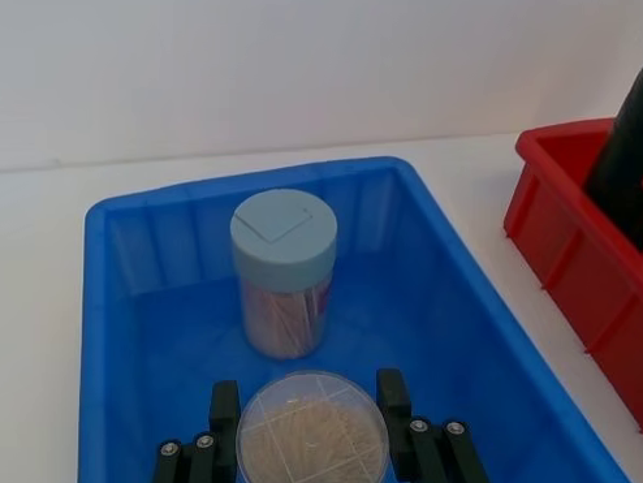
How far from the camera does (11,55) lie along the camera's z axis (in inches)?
12.34

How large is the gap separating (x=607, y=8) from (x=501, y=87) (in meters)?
0.089

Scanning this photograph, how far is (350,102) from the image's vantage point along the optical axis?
39.7cm

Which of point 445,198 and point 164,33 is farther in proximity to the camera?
point 445,198

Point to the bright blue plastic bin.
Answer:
[117,314]

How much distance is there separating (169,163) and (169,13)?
11.4 cm

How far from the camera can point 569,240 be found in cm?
29.1

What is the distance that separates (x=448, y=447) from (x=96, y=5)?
1.018 ft

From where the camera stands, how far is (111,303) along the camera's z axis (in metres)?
0.222

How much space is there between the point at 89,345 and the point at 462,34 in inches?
12.90

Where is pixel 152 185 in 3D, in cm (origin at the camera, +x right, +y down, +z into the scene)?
(-12.5, -4.1, 37.1)

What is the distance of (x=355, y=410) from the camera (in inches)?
6.60

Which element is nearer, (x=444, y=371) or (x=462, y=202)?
(x=444, y=371)

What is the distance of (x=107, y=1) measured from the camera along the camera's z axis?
0.997 ft

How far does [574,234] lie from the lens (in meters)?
0.287

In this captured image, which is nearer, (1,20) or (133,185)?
(1,20)

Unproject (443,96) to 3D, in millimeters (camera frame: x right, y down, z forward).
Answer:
(96, -115, 412)

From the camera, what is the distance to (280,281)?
0.225m
